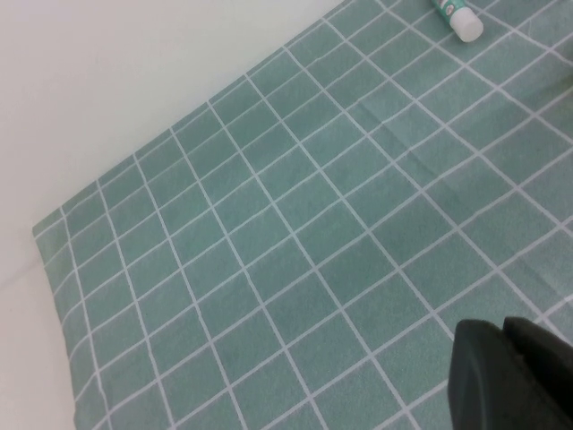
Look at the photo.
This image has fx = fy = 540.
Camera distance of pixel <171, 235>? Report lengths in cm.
~50.7 cm

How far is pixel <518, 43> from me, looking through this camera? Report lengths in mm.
~450 mm

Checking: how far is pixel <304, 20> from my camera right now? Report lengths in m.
~0.583 m

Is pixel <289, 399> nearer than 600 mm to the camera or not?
Yep

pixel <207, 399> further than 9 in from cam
Yep

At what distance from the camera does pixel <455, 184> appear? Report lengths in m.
~0.404 m

